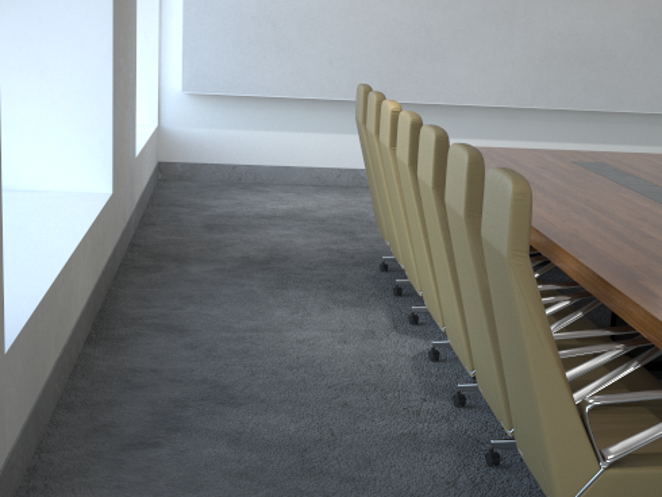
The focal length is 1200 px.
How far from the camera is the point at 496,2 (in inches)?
516

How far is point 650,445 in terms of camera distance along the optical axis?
167 inches

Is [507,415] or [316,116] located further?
[316,116]

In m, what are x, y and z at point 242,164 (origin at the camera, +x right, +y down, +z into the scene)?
(-0.98, -0.94, 13.45)

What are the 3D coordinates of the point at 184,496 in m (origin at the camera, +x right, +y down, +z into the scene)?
(-0.58, 0.99, 4.77)

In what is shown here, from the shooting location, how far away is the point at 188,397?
19.6 feet

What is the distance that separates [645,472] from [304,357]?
301 centimetres

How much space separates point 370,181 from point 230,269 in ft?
4.05

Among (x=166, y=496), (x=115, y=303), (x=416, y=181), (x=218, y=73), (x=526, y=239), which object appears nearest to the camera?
(x=526, y=239)

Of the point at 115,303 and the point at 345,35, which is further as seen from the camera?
the point at 345,35

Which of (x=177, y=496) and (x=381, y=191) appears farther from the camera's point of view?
(x=381, y=191)

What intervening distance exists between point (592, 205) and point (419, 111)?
267 inches

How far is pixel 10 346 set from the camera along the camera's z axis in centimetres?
461

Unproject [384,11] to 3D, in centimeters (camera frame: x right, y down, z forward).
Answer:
(58, -256, 1304)

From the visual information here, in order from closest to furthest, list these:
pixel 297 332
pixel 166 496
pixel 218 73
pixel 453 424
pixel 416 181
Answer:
pixel 166 496 → pixel 453 424 → pixel 416 181 → pixel 297 332 → pixel 218 73

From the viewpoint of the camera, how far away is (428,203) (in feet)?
18.6

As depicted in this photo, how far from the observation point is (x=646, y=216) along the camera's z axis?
6.55 m

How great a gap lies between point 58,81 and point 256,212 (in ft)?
11.7

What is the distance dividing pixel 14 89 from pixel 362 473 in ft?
14.4

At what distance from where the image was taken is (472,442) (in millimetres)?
5498

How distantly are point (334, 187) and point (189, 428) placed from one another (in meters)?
8.09

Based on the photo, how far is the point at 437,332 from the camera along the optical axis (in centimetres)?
740

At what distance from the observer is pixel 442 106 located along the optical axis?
1350 cm
